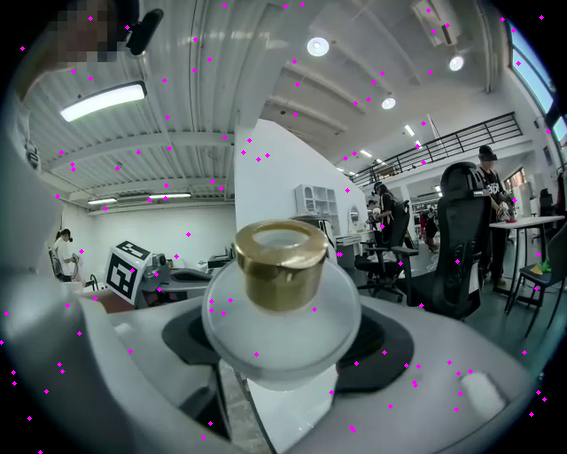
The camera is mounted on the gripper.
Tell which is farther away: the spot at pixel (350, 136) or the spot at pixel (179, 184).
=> the spot at pixel (350, 136)
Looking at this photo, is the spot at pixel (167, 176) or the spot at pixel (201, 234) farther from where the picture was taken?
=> the spot at pixel (201, 234)
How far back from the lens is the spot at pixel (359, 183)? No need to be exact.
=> 5.6 m
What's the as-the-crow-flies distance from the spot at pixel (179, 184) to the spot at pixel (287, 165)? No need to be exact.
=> 2.7 m
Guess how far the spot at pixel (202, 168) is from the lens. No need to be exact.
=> 2.5 m
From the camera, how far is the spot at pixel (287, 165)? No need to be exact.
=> 2.6 m
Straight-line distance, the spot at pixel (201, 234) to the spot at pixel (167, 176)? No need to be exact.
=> 2.1 m
